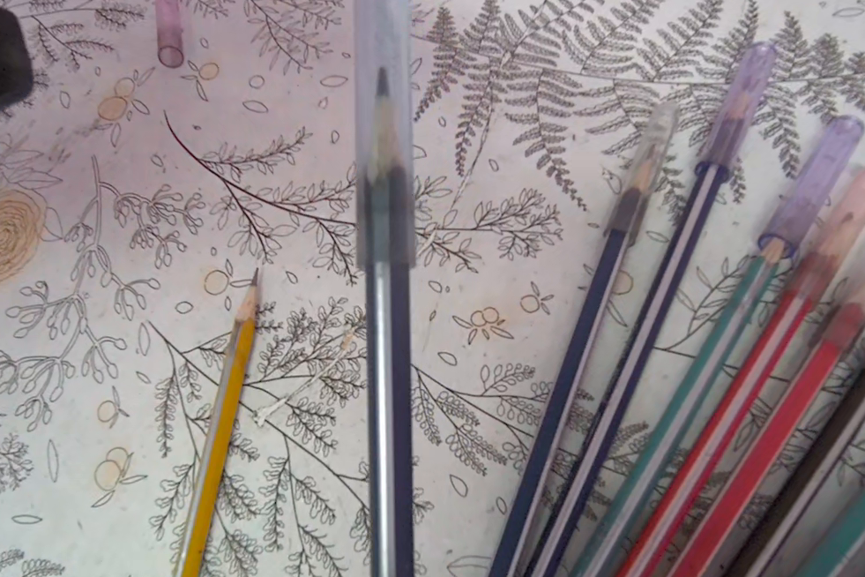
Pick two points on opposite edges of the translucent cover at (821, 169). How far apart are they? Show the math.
Actual size ≈ 4.5 cm
Edge pixels: (780, 240), (852, 118)
Size in pixels = √((852 − 780)² + (240 − 118)²) = 142 px
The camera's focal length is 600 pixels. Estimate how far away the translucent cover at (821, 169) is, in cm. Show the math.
Depth = focal length × actual size ÷ size in pixels = 600 × 4.5 ÷ 142 = 19.0 cm
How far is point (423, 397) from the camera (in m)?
0.186
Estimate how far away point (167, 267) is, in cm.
21.7
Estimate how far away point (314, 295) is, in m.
0.203
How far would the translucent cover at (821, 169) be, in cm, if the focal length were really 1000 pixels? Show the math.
Depth = focal length × actual size ÷ size in pixels = 1000 × 4.5 ÷ 142 = 31.7 cm
